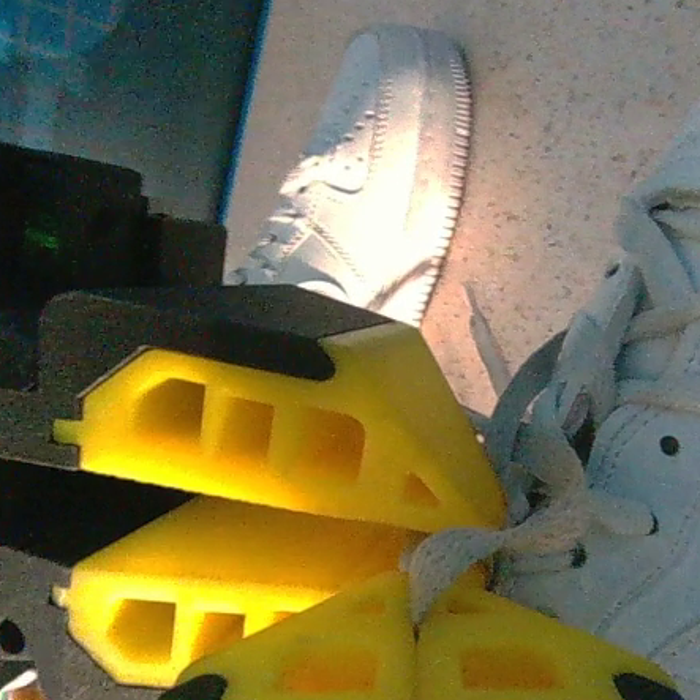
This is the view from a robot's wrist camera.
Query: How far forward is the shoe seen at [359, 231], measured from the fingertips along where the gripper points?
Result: 0.213 meters
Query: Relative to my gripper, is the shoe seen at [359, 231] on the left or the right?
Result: Left
